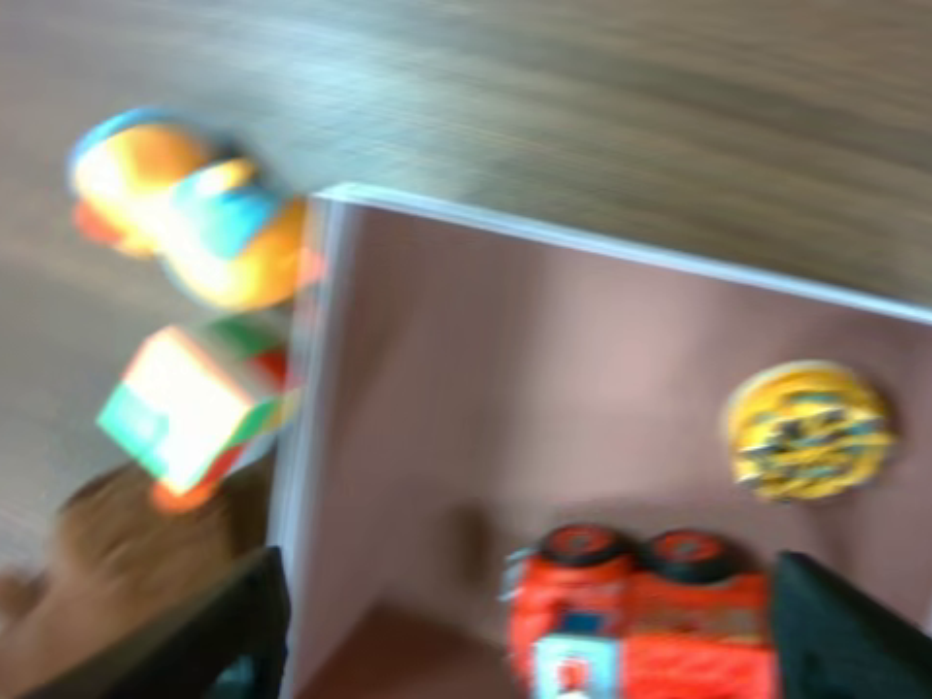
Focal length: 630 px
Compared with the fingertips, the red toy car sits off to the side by 3.5 cm to the right.
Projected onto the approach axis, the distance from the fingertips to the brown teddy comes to 12.6 cm.
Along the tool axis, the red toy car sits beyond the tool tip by 8.4 cm.
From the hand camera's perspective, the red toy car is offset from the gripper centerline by 10.1 cm down.
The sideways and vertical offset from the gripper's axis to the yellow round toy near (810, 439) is 9.1 cm to the right and 4.4 cm down.
